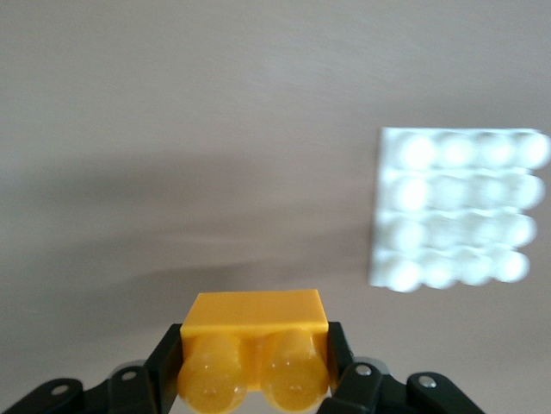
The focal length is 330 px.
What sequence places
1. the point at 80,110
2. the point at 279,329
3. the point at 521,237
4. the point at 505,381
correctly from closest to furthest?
the point at 279,329, the point at 80,110, the point at 521,237, the point at 505,381

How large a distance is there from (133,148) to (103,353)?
0.161 meters

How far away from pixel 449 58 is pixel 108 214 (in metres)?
0.268

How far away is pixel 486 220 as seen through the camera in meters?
0.264

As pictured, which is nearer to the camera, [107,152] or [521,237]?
[107,152]

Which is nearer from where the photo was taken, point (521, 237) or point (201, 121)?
point (201, 121)

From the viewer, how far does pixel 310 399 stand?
0.417 feet

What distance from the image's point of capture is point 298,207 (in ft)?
0.826

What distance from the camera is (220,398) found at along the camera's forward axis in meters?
0.125

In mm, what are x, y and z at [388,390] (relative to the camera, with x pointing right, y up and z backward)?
(36, -58, -107)

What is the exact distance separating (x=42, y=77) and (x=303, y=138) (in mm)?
169

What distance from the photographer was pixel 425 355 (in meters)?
0.310

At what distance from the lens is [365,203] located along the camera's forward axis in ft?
0.856

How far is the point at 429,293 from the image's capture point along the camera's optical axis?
0.961ft

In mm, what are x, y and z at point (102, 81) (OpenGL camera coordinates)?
(-110, 81, -208)

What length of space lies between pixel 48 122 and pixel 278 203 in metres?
0.159

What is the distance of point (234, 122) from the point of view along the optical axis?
0.748 feet
